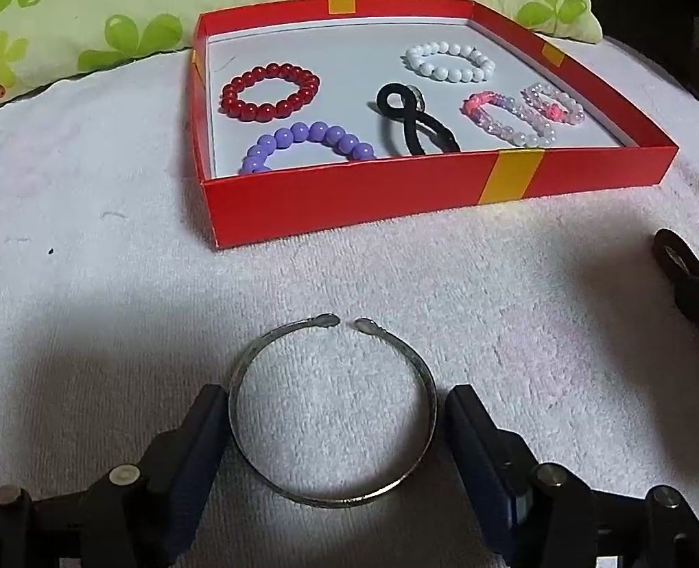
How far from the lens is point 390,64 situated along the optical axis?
10.44 inches

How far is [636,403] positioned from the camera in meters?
0.122

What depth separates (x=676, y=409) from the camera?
0.394 feet

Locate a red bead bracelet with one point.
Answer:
[269, 90]

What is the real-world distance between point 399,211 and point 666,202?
0.181 m

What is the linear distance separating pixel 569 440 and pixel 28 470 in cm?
17.8

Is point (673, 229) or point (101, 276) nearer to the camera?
point (101, 276)

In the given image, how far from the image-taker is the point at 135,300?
144 mm

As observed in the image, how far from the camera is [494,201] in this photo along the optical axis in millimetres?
179

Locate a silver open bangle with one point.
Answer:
(333,497)

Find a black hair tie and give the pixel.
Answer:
[414,123]

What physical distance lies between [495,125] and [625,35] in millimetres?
892

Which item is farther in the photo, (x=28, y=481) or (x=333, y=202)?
(x=333, y=202)

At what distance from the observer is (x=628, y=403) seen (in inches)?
4.82

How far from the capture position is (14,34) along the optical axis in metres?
0.238

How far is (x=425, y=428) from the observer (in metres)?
0.119

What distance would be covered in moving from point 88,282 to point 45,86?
0.294 metres

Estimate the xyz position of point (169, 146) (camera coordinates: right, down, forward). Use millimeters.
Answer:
(-99, -76, 208)

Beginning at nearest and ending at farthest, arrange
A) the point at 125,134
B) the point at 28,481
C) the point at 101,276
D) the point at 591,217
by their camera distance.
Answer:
the point at 28,481, the point at 101,276, the point at 591,217, the point at 125,134

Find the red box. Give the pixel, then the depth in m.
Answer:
(431, 195), 0.165 m

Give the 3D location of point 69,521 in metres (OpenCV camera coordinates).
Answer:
(-0.056, 0.048, 0.061)
